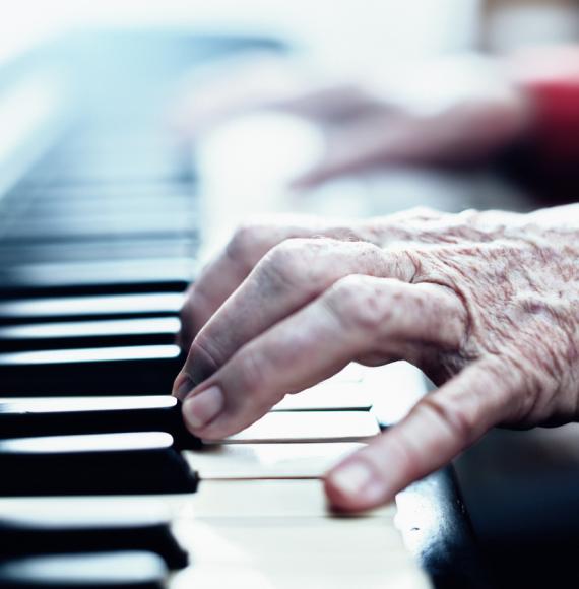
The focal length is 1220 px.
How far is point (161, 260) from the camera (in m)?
0.429
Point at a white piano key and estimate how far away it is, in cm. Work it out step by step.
Pixel: (264, 500)
Edge pixels: (187, 502), (394, 506)
Span in the image = sqrt((394 - 187)^2 + (506 - 502)^2) = 207 px
Physical span: about 5.0 cm
Depth = focal length * physical span / span in the image = 1220 * 5.0 / 207 = 29.5 cm
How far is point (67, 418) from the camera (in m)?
0.316
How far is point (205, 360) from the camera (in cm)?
31.3
